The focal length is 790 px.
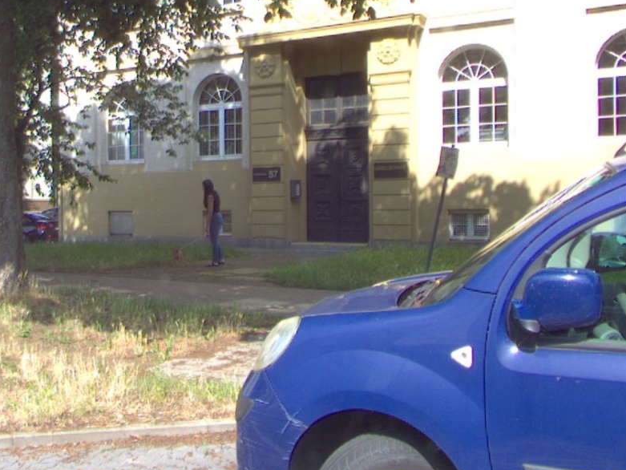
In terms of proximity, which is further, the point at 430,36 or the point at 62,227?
the point at 62,227

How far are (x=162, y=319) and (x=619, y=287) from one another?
6.12m

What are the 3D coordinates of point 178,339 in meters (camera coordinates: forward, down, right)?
(7.71, 0.99, -1.33)

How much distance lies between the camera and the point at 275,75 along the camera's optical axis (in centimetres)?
2075

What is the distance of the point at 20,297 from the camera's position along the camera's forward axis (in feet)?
29.6

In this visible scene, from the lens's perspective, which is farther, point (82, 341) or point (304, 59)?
point (304, 59)

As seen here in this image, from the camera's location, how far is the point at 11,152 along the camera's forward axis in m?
9.34

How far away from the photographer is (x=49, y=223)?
2645cm

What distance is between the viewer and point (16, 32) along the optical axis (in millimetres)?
9396

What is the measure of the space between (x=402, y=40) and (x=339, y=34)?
1.50 m

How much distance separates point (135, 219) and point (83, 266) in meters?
8.74

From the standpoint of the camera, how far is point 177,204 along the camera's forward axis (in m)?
22.4

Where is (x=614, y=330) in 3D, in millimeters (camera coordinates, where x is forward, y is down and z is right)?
(2952, 303, 978)

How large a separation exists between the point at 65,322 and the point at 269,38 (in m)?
13.6

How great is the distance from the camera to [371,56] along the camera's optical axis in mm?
19880

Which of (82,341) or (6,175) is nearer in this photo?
(82,341)

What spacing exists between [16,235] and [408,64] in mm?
12347

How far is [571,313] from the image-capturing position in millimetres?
2814

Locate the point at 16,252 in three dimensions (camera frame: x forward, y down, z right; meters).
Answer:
(9.35, 0.23, -3.69)

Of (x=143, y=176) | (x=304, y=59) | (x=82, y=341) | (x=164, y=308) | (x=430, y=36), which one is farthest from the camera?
(x=143, y=176)

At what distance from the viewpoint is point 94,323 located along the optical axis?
8.14m

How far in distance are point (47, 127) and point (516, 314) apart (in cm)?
1490

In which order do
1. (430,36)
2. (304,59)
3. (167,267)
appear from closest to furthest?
1. (167,267)
2. (430,36)
3. (304,59)
